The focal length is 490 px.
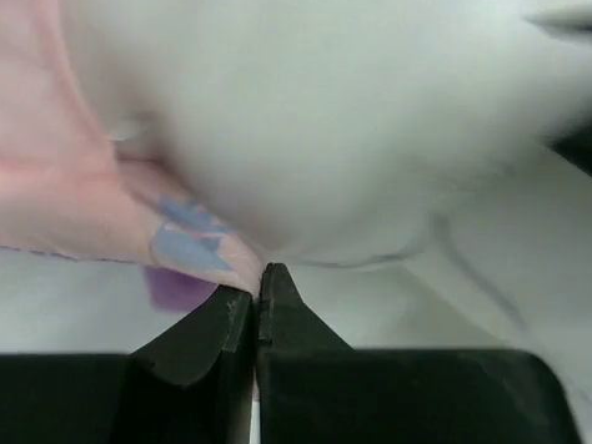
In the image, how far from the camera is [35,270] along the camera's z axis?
0.272 metres

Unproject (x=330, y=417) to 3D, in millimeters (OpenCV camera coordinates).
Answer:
(2, 13, 32)

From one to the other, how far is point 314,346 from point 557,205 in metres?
0.269

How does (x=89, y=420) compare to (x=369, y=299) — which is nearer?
(x=89, y=420)

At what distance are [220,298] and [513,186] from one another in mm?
242

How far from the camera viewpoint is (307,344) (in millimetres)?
85

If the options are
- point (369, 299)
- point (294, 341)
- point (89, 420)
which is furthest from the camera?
point (369, 299)

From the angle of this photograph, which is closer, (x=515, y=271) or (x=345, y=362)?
(x=345, y=362)

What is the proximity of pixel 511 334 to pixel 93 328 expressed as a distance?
0.254 meters

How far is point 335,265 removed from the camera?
28.6 centimetres

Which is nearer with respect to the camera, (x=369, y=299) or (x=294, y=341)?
(x=294, y=341)

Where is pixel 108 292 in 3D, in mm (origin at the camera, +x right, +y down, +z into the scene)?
(-108, 41, 276)

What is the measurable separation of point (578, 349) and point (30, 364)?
351 mm

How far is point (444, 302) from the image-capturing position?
30.3 centimetres

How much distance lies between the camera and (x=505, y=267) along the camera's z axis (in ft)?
1.002

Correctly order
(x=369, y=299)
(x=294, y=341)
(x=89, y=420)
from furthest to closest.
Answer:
(x=369, y=299)
(x=294, y=341)
(x=89, y=420)

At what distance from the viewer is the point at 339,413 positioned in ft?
0.105

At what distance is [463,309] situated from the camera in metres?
0.305

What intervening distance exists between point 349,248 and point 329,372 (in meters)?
0.242

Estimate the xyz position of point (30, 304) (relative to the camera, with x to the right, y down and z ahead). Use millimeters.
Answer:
(-151, 47, 271)

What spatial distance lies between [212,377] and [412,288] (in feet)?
0.822

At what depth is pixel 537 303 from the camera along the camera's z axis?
309 mm

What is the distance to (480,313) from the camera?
30.7 cm
